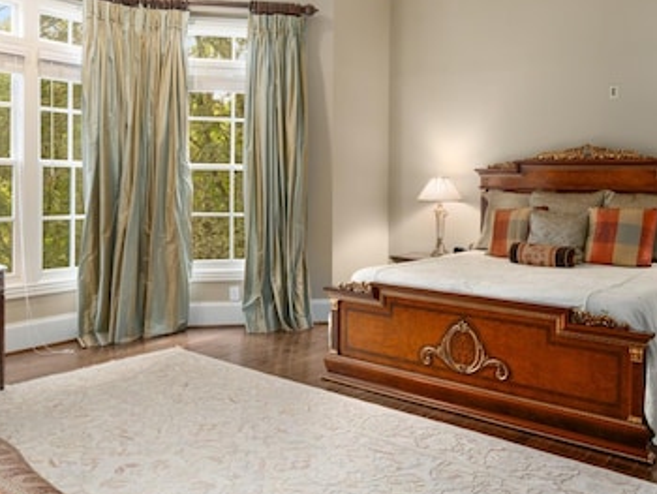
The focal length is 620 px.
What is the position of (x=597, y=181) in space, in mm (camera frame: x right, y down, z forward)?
(2072, -504, 4564)

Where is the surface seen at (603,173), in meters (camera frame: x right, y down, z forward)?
(2.11, -0.56, 4.54)

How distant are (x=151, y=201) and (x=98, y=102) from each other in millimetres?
848

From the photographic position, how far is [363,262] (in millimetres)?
5847

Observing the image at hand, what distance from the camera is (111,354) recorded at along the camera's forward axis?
4747mm

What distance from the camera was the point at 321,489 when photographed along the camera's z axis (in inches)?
104

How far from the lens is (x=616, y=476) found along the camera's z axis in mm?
2626

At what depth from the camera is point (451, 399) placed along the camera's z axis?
136 inches

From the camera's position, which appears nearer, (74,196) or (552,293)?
(552,293)

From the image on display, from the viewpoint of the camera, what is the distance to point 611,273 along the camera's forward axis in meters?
3.63

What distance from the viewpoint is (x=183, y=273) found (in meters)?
5.25

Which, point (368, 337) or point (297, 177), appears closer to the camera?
point (368, 337)

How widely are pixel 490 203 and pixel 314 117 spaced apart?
1704 mm

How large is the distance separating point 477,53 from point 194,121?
2.54 metres

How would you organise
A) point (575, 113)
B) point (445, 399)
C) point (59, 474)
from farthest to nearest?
point (575, 113), point (445, 399), point (59, 474)

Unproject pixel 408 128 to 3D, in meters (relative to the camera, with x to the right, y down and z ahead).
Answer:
(0.77, -1.14, 5.83)

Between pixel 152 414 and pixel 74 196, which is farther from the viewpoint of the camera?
pixel 74 196

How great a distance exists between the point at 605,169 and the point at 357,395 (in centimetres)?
254

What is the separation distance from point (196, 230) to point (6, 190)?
143cm

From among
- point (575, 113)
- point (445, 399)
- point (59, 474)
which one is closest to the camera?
point (59, 474)

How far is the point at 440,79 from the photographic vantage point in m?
5.56

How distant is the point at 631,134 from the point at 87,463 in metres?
4.11

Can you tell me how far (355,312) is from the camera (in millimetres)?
3912
